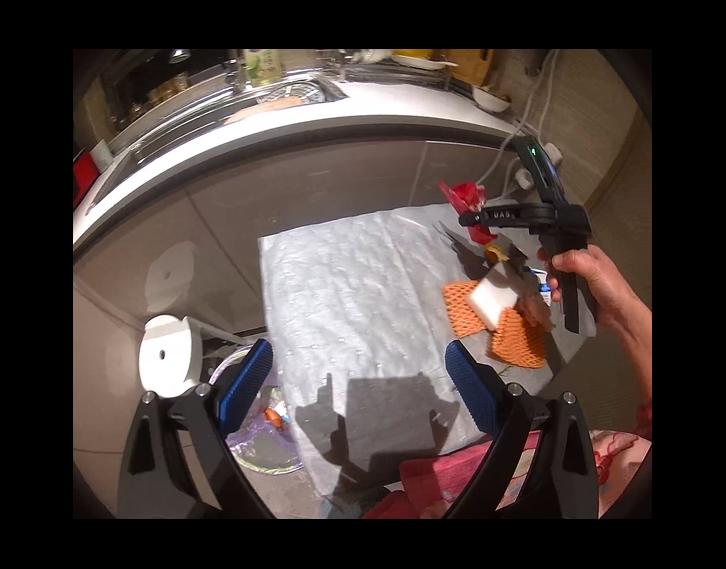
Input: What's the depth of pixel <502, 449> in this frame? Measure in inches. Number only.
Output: 1.7
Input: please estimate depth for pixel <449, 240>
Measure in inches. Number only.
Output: 13.9
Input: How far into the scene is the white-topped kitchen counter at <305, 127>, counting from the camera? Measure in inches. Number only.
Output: 10.6
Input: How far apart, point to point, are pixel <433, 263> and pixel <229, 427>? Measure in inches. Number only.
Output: 12.8
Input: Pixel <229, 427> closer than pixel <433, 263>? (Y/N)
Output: Y
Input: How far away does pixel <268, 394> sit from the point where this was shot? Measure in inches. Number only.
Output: 20.1
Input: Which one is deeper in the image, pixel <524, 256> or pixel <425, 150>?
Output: pixel <425, 150>
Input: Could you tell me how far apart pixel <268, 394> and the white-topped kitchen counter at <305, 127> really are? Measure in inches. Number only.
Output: 23.9
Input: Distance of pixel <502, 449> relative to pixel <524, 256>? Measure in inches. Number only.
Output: 15.2
